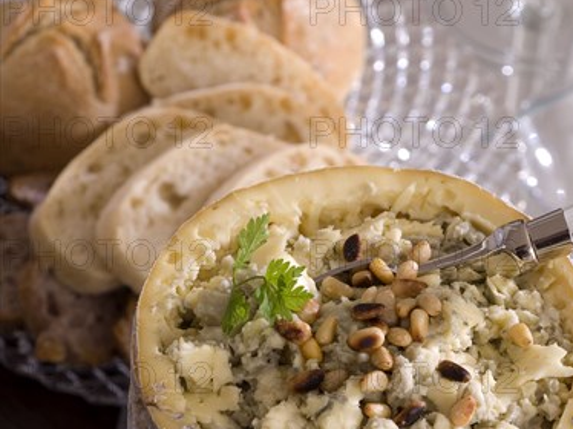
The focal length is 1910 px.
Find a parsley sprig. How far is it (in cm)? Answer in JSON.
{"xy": [270, 285], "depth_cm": 54.1}
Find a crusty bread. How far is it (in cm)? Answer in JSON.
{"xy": [225, 60], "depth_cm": 87.9}
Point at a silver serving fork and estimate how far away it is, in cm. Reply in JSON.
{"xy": [558, 229], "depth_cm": 55.3}
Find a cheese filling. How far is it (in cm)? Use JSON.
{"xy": [380, 373], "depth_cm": 53.4}
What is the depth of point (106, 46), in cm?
87.9
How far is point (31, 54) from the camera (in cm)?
87.1
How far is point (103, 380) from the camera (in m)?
0.878
